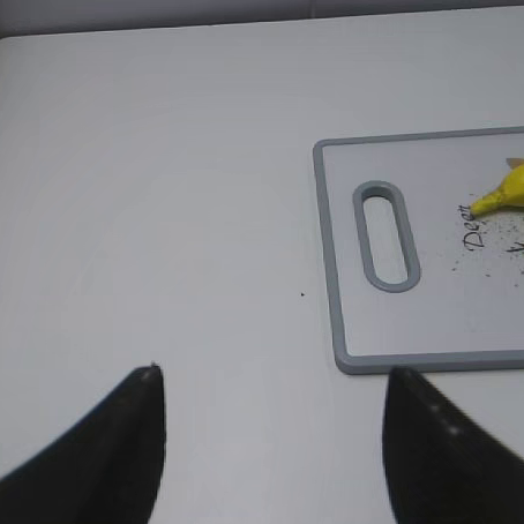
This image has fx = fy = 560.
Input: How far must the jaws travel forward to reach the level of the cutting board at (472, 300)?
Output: 0.256 m.
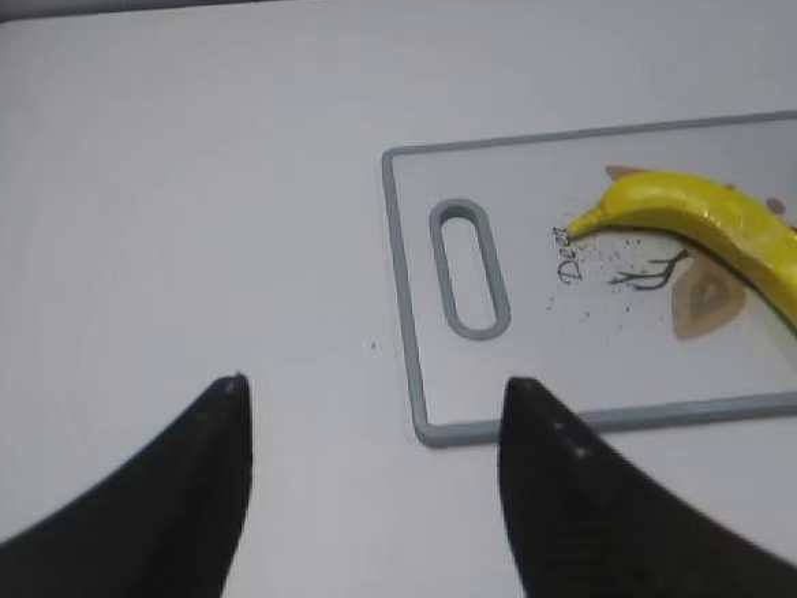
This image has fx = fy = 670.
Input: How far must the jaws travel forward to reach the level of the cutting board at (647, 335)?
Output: 0.254 m.
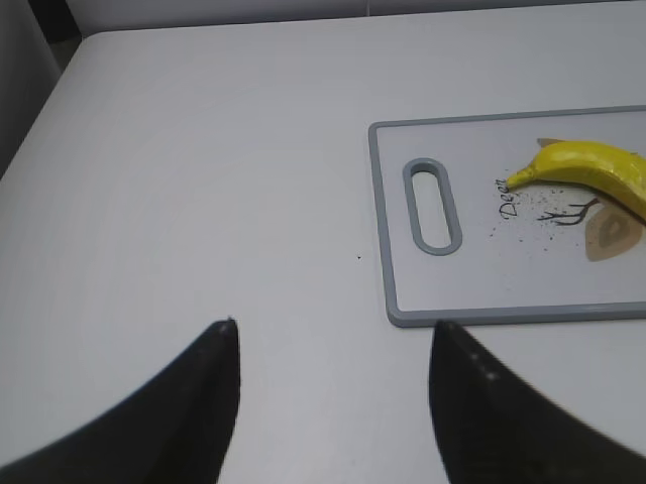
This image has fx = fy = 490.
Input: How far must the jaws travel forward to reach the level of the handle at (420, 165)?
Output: 0.356 m.
